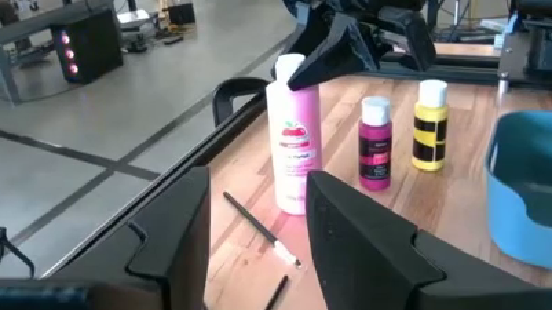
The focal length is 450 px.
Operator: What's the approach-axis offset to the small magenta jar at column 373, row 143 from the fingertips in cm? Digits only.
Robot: 32.3
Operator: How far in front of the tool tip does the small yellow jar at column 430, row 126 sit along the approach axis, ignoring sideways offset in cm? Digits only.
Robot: 34.5
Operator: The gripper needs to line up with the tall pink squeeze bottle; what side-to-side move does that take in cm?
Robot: 6.1 right
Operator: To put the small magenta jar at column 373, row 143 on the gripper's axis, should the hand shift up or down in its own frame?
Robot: down
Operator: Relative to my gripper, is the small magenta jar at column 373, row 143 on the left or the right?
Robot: right
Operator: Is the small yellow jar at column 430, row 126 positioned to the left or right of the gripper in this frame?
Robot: right
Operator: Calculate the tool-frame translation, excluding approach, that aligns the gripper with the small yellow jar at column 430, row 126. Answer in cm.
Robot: 21.3 right and 11.2 down
